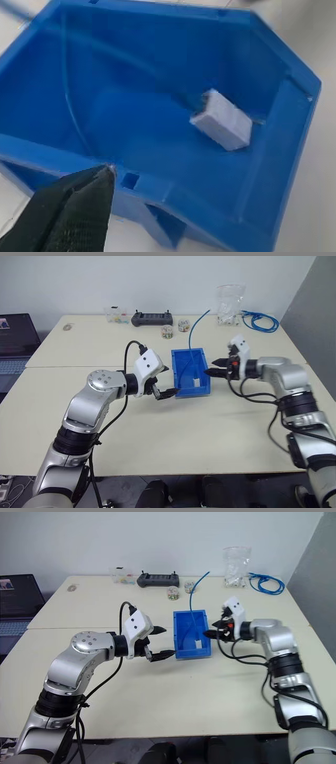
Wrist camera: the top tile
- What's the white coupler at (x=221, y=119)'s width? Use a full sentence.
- The span of the white coupler at (x=221, y=119) from edge to edge is 2.5 cm.
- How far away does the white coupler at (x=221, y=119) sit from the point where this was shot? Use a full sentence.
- From the lens, the white coupler at (x=221, y=119) is about 23.7 cm away.
